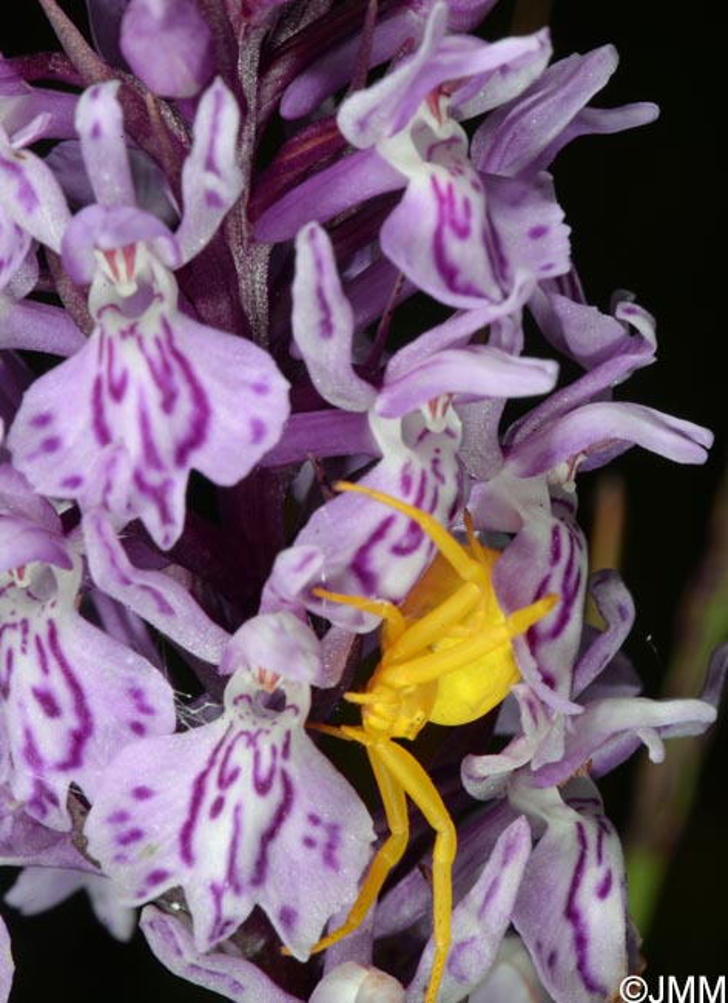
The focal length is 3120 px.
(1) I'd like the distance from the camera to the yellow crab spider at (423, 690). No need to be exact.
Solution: Somewhere near 5 in.
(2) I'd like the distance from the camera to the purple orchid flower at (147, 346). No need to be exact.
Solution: Somewhere near 4 in.
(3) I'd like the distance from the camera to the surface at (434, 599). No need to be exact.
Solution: Somewhere near 5 in.
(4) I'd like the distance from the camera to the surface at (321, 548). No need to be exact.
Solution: Somewhere near 5 in.
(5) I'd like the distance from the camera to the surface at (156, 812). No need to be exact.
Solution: Somewhere near 5 in.
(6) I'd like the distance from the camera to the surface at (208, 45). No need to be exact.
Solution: Somewhere near 5 in.
